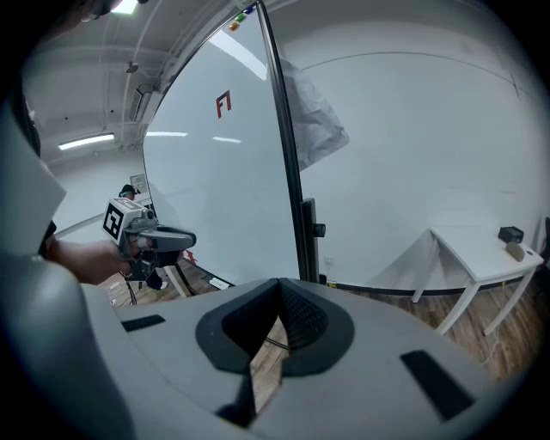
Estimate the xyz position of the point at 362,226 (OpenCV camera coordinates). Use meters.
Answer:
(0.706, 0.077, 0.961)

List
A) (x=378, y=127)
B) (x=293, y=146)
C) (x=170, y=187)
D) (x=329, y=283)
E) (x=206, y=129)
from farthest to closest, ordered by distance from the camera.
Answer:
(x=329, y=283) → (x=378, y=127) → (x=170, y=187) → (x=206, y=129) → (x=293, y=146)

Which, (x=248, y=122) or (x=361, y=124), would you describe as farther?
(x=361, y=124)

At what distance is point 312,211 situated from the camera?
21.5 cm

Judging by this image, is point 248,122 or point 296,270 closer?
point 248,122

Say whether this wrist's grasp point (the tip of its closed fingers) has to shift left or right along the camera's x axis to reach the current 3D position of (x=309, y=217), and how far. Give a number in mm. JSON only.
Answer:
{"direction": "right", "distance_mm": 63}

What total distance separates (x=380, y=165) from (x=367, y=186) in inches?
7.40

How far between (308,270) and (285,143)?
0.245 m

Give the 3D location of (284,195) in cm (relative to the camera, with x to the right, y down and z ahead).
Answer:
(1.5, -4.0, 23.8)

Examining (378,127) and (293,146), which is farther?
(378,127)

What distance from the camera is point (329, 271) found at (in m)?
1.237

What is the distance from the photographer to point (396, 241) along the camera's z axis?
0.833 metres

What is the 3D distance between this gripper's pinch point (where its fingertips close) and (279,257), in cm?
19.4

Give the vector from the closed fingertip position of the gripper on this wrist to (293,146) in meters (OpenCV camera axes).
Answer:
(0.034, -0.171, 0.093)

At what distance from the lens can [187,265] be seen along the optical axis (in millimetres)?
2054

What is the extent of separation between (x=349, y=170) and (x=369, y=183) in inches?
7.10

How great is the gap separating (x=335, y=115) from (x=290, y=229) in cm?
22.5

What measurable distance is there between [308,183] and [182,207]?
93.1cm

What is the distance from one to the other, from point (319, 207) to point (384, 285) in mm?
1035

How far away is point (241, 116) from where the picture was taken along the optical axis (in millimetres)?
224

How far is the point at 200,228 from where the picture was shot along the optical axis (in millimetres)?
448

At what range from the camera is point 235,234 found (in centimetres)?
34.9

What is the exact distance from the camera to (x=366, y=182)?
2.794 ft

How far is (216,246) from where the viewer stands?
1.398ft

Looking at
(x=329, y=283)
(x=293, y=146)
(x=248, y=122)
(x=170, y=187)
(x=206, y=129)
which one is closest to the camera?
(x=293, y=146)

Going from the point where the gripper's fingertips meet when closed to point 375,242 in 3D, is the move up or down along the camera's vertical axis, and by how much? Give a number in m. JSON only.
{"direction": "down", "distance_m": 0.164}

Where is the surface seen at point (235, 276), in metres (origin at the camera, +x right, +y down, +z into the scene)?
(-0.152, 0.215, 0.435)
